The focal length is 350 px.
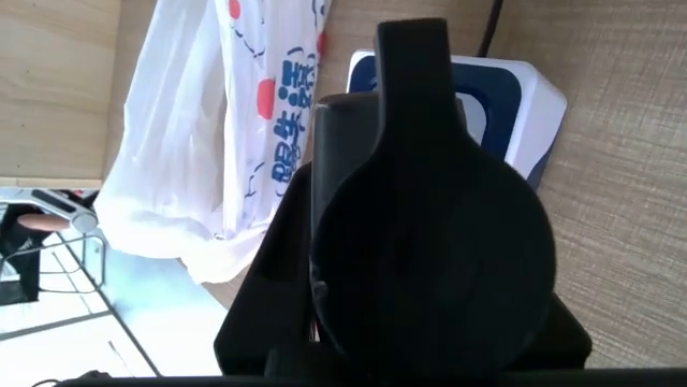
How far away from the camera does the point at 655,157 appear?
0.13 metres

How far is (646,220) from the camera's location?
0.426 ft

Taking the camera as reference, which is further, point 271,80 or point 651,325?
point 271,80

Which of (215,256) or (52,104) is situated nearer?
(215,256)

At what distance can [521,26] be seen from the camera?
16.1 cm

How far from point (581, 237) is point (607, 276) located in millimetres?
17

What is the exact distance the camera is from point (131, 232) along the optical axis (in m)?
0.29

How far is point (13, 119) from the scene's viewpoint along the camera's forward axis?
50.9 centimetres

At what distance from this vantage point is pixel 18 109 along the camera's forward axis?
0.51m

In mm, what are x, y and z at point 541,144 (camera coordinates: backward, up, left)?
(-146, 20, -83)

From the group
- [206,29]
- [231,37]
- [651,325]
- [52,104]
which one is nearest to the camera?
[651,325]

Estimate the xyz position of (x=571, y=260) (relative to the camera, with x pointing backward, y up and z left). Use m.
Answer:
(-0.143, -0.029, -0.094)

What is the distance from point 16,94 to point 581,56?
0.68 metres

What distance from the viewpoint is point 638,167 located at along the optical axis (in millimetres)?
132

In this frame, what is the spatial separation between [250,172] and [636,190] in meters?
0.23

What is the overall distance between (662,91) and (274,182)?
233 mm

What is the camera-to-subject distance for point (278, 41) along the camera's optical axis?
252 mm

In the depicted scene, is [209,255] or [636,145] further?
[209,255]

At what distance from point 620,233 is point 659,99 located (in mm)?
52

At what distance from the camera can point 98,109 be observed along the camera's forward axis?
580 millimetres

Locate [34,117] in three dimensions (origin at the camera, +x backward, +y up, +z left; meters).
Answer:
(-0.525, 0.112, 0.469)

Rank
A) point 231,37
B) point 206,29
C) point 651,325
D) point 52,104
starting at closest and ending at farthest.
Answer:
point 651,325
point 231,37
point 206,29
point 52,104

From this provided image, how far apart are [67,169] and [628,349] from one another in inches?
28.92
